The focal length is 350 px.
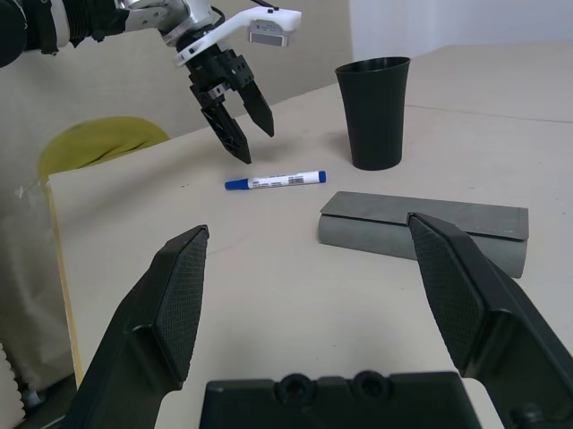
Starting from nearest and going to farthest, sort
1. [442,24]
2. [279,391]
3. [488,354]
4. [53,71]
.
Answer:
[279,391] → [488,354] → [53,71] → [442,24]

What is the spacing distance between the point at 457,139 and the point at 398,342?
0.339 m

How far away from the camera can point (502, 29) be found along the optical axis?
3.205 feet

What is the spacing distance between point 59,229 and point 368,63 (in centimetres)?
43.1

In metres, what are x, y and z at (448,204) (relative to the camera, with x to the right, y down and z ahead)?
(0.132, -0.008, 0.279)

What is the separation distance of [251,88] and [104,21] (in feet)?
0.522

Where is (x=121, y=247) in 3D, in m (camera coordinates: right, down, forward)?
(-0.173, 0.036, 0.373)

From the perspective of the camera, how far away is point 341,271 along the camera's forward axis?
27.4 cm

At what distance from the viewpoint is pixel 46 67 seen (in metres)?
0.863

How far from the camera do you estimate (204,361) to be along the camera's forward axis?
0.221 metres

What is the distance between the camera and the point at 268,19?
333 millimetres

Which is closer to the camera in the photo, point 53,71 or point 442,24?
point 53,71

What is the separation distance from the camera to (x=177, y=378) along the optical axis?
9.0cm

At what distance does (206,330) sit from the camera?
243mm

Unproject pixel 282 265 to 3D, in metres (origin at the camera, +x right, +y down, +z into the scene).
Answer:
(0.000, 0.043, 0.292)

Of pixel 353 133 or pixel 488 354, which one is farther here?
pixel 353 133

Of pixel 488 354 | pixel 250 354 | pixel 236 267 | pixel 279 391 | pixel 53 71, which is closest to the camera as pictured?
pixel 279 391

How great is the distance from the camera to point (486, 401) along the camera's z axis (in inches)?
6.79

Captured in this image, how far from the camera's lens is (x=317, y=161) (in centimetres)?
48.3

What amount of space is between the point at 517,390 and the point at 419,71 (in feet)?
2.950

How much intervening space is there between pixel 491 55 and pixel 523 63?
0.132 metres

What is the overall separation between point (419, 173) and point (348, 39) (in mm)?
1099

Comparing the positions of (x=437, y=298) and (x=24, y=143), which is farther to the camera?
(x=24, y=143)
